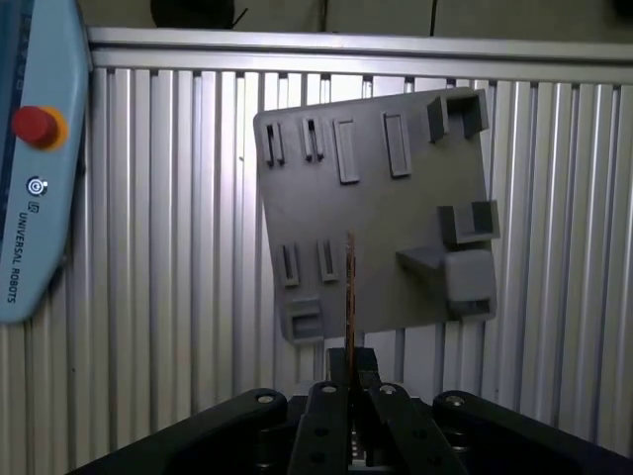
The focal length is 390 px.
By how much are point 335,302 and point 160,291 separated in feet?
0.543

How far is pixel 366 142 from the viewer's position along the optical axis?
0.356 meters

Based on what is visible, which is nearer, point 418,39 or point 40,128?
point 40,128

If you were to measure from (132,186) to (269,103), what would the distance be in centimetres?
15.0

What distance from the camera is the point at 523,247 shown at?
1.225 ft

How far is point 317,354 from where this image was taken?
14.82 inches

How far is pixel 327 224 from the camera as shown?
0.361 meters

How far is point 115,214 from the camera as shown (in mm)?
363

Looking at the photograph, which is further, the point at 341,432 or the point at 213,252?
the point at 213,252

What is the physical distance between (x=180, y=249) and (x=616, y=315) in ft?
1.397

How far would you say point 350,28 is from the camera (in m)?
1.119

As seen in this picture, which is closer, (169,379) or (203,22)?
(169,379)

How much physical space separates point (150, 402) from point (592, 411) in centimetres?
43.5

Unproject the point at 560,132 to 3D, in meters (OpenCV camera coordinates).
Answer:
(0.231, -0.104, 0.368)

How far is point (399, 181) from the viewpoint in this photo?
0.360 meters

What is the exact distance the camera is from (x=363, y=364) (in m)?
0.143

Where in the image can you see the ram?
(348,283)

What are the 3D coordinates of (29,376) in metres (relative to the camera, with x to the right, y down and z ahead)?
(-0.279, 0.130, 0.374)
